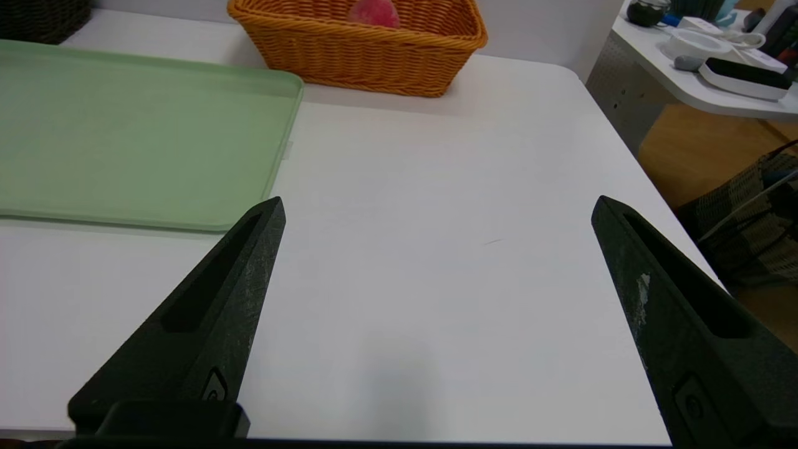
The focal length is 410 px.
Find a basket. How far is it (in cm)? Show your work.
Pixel: (374, 57)
Opposite edges: (257, 48), (479, 48)
Size in pixels = 479 − 257 = 222 px
Physical size ≈ 25.9 cm
Distance = focal length × physical size ÷ size in pixels = 410 × 25.9 ÷ 222 = 47.8 cm
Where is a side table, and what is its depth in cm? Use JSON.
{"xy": [704, 93], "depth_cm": 64.8}
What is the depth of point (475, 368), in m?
0.269
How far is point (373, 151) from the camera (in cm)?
42.7
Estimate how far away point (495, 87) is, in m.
0.572
